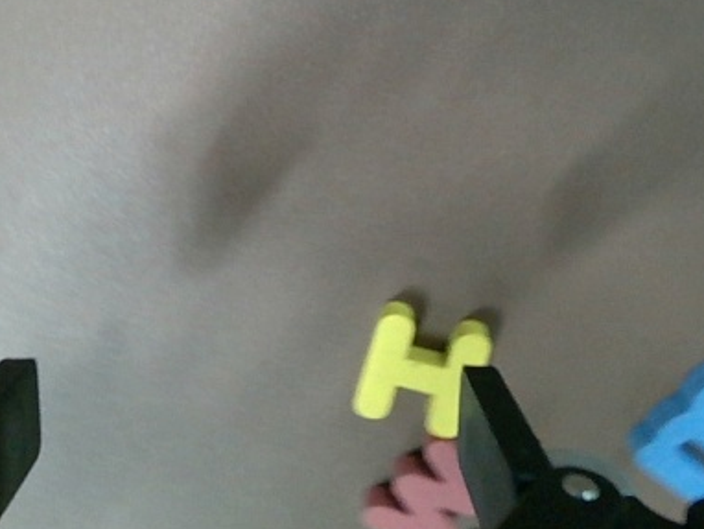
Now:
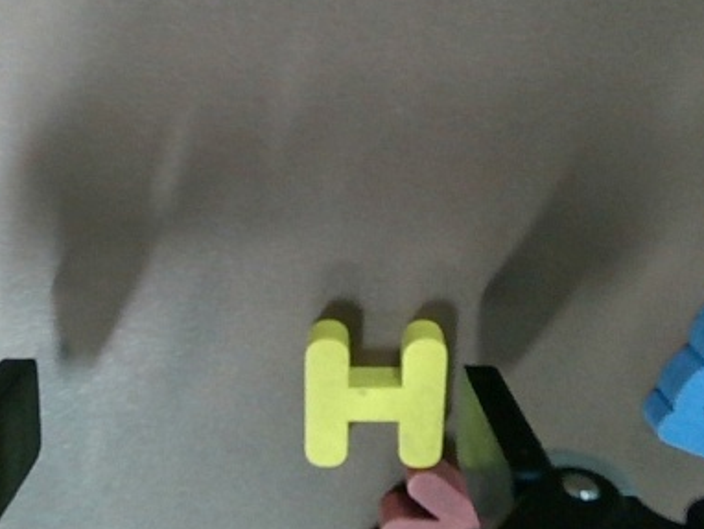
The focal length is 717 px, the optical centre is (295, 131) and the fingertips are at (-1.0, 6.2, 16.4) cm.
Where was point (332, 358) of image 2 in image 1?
[398, 332]
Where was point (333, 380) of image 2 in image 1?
[393, 350]
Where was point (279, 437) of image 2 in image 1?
[335, 387]
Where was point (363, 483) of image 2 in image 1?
[390, 441]
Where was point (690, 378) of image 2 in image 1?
[673, 419]
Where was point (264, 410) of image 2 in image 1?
[329, 362]
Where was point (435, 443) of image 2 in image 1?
[460, 420]
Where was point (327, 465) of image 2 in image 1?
[368, 417]
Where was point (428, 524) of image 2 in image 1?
[434, 485]
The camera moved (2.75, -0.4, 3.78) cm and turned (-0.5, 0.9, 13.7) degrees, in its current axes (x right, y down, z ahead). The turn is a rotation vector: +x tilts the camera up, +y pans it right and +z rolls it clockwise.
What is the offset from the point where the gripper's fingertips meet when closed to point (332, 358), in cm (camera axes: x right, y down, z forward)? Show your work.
Match in image 1: (398, 332)
Lens distortion: small
Without the rotation = (398, 332) rotated by (0.5, -0.9, -13.7) degrees = (430, 296)
Parallax in x = 430 - 332 = 98 px
Pixels from centre = 430 - 295 = 135 px
Depth = (focal length * move right - pixels from centre * move ahead) / parallax = (717 * 2.75 - 135 * 3.78) / 98 = (1971.75 - 510.3) / 98 = 1461.45 / 98 = 14.9 cm
Right of the camera = (x - centre x) * depth / focal length = (332 - 295) * 14.9 / 717 = 0.8 cm
Down from the camera = (y - centre y) * depth / focal length = (358 - 131) * 14.9 / 717 = 4.7 cm
Offset = (right, down, depth) - fingertips = (0.8, 4.7, 14.9) - (-1.0, 6.2, 16.4) = (1.8, -1.5, -1.5) cm
Would closing now pinch that exact spot? maybe
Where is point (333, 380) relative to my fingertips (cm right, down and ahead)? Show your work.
Match in image 1: (393, 350)
Lens distortion: small
Without the rotation = (393, 350) rotated by (0.5, -0.9, -13.7) degrees = (429, 315)
Parallax in x = 429 - 333 = 96 px
Pixels from centre = 429 - 295 = 134 px
Depth = (focal length * move right - pixels from centre * move ahead) / parallax = (717 * 2.75 - 134 * 3.78) / 96 = (1971.75 - 506.52) / 96 = 1465.23 / 96 = 15.3 cm
Right of the camera = (x - centre x) * depth / focal length = (333 - 295) * 15.3 / 717 = 0.8 cm
Down from the camera = (y - centre y) * depth / focal length = (380 - 131) * 15.3 / 717 = 5.3 cm
Offset = (right, down, depth) - fingertips = (0.8, 5.3, 15.3) - (-1.0, 6.2, 16.4) = (1.8, -0.9, -1.1) cm
Would closing now pinch that exact spot? yes
